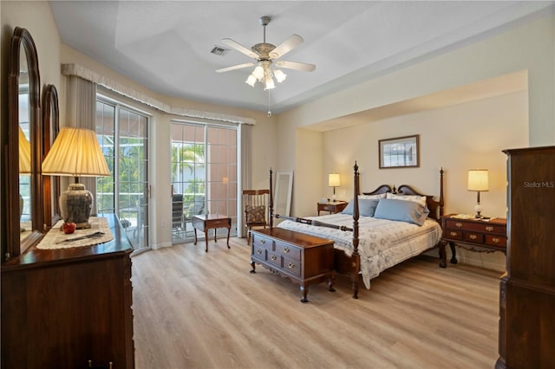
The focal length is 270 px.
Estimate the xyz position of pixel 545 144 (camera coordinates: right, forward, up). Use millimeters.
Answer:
(2719, 2773, 409)

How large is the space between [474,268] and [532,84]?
8.12ft

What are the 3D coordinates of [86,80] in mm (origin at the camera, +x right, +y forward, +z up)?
(-2391, 3424, 1296)

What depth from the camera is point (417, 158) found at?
185 inches

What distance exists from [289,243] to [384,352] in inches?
55.1

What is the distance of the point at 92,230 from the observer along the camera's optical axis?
1901 mm

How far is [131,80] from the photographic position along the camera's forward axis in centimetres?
434

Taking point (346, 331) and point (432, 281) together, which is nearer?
point (346, 331)

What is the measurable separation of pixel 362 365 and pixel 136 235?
164 inches

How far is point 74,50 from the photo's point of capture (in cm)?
333

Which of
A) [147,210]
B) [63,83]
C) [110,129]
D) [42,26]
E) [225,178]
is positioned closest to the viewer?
[42,26]

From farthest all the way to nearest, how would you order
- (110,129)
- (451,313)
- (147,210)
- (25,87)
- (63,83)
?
(147,210) → (110,129) → (63,83) → (451,313) → (25,87)

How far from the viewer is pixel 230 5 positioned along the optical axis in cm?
310

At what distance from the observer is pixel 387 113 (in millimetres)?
4676

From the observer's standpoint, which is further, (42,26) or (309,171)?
(309,171)

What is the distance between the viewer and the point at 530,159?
168 centimetres

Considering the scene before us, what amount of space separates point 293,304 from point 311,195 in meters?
3.67

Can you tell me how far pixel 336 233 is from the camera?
133 inches

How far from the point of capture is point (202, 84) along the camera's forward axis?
4.92 m

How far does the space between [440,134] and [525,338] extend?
3.43 metres

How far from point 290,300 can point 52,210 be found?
237 centimetres

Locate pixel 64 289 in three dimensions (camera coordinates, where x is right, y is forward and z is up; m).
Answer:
(-0.96, 1.23, -0.47)

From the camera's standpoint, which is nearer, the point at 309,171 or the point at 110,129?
the point at 110,129
